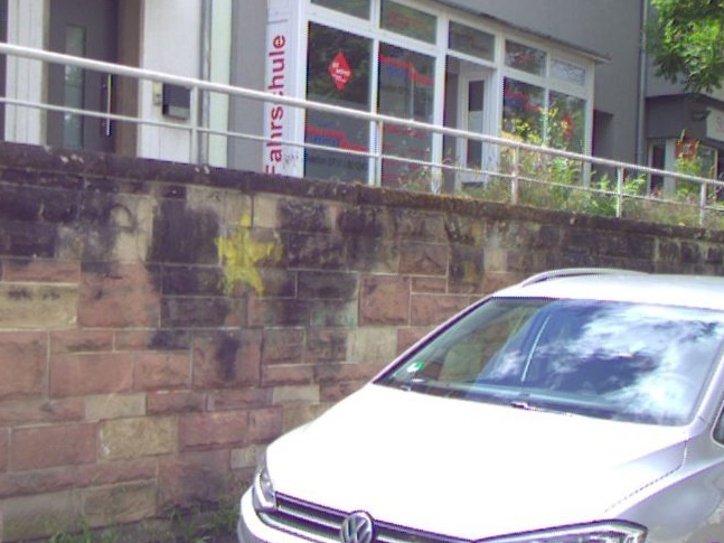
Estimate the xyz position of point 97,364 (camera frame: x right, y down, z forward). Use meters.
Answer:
(-1.25, 0.42, 5.13)

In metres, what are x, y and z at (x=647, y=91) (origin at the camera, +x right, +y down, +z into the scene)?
(4.47, -2.79, 19.10)

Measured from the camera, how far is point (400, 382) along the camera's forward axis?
4938 millimetres

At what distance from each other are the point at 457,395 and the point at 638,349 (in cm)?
254

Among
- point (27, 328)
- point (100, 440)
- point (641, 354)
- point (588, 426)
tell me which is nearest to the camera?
point (588, 426)

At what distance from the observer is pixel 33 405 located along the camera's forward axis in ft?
15.9

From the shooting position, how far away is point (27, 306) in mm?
4858

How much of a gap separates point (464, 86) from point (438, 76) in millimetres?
5095

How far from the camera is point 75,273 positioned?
5.04m

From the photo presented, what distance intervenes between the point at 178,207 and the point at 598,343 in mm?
2302

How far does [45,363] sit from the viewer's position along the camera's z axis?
491 cm

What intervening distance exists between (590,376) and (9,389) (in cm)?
304

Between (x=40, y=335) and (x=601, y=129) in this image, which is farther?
(x=601, y=129)

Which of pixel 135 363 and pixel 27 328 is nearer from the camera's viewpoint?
pixel 27 328

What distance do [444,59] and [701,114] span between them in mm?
7311

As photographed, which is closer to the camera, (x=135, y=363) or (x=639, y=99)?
(x=135, y=363)

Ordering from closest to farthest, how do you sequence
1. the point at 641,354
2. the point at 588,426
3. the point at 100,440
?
the point at 588,426, the point at 100,440, the point at 641,354

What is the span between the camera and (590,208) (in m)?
8.65

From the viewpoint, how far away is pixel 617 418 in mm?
4172

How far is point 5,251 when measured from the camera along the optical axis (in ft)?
15.6

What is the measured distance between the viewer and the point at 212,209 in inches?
224

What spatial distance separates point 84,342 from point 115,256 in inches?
16.5

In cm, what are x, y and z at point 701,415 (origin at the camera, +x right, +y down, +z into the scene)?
(119, 50, 426)
